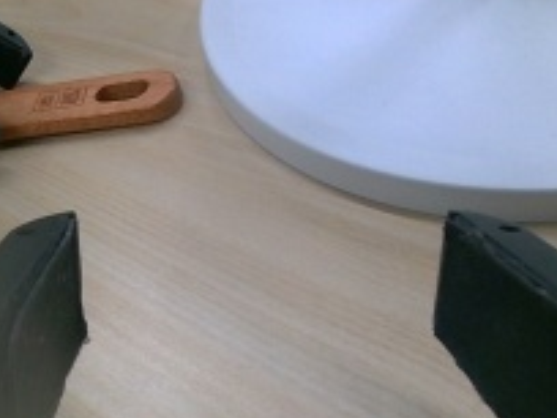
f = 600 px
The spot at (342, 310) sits 15.1 cm from the camera.
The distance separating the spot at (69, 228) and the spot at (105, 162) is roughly 11.1 cm.
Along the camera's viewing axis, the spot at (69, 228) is 9.1 cm out.
